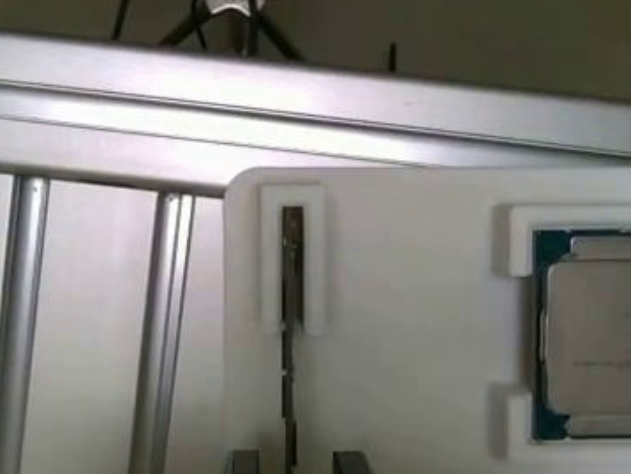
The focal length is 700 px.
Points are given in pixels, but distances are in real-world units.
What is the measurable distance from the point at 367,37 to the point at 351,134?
0.896 metres

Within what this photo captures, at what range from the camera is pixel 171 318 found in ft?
0.613

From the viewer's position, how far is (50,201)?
182 mm

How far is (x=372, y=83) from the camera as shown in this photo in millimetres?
189

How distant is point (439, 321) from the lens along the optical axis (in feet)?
0.607

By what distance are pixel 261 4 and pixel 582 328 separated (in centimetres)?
55.2

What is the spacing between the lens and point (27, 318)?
0.183 m

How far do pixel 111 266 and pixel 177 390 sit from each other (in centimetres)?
3.8

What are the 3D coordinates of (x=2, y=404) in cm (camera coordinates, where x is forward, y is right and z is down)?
(18.3, -8.5, 4.6)

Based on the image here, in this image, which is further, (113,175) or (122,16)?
(122,16)

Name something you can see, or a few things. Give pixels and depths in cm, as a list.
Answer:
- ram (291, 312): 16.3 cm
- square silver processor chip (628, 337): 17.7 cm
- white moulded tray (425, 381): 18.5 cm

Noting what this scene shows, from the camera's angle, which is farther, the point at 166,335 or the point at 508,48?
the point at 508,48

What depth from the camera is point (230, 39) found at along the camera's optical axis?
0.796m

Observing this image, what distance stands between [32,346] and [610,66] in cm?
107.6

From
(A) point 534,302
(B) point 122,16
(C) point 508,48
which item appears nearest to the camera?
(A) point 534,302

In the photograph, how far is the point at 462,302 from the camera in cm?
18.5

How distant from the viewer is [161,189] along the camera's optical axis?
0.606 feet

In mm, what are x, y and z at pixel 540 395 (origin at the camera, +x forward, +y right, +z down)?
(179, 55, 39)
